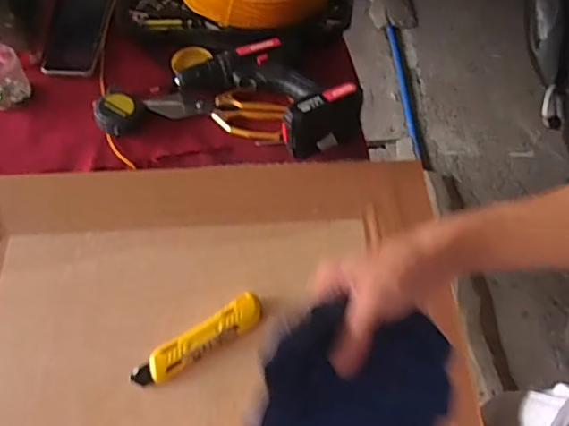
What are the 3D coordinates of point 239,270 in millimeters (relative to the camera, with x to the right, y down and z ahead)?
(-51, 65, 616)

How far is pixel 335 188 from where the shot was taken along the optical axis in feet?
2.199

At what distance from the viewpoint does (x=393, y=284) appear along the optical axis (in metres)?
0.388

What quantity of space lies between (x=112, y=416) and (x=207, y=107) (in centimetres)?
42.8

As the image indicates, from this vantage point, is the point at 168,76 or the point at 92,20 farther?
the point at 92,20

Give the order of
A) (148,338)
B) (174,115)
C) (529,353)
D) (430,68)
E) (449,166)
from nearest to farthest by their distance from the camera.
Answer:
(148,338) → (174,115) → (529,353) → (449,166) → (430,68)

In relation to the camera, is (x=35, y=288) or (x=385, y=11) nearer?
(x=35, y=288)

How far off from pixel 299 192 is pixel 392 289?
0.976ft

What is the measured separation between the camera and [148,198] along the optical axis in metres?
0.654

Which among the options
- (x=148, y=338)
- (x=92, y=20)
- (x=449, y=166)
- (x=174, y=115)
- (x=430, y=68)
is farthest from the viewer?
(x=430, y=68)

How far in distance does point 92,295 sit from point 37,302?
58 millimetres

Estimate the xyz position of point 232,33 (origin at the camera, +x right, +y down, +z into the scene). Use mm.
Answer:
(-79, -270, 818)

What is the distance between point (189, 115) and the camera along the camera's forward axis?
787mm

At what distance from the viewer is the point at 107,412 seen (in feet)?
1.738

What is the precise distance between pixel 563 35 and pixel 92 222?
4.122 feet

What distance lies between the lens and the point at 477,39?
6.530ft

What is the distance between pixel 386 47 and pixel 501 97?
0.436 m

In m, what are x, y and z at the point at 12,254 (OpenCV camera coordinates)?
(-0.311, 0.048, 0.622)

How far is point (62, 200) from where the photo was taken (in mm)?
657

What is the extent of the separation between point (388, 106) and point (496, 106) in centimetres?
36.8

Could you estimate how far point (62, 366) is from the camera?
551mm

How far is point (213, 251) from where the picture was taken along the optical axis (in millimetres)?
628
